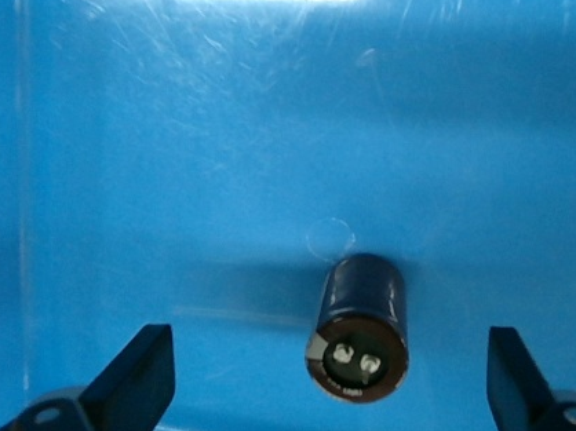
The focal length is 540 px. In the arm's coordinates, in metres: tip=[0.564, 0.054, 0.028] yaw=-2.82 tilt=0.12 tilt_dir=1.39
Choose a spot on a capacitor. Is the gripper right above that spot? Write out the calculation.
Capacitor: pixel (363, 317)
Going straight down, the gripper lands at: (330, 357)
Offset right in the picture: about 0.011 m
Offset up in the picture: about 0.016 m
Picture right, in the arm's axes = (cos(yaw), sin(yaw)) = (cos(-2.82), sin(-2.82)) = (-0.949, -0.316)
Picture up, in the arm's axes = (-sin(yaw), cos(yaw)) = (0.316, -0.949)
Move = offset right * picture right + offset up * picture up = 0.011 * (-0.949, -0.316) + 0.016 * (0.316, -0.949) = (-0.005, -0.019) m
New position = tip + move = (0.564, 0.054) + (-0.005, -0.019) = (0.559, 0.035) m
Length of the move = sqrt((-0.005)^2 + (-0.019)^2) = 0.01965 m
Lined up (within 0.02 m)? 0.01965 < 0.02, so yes
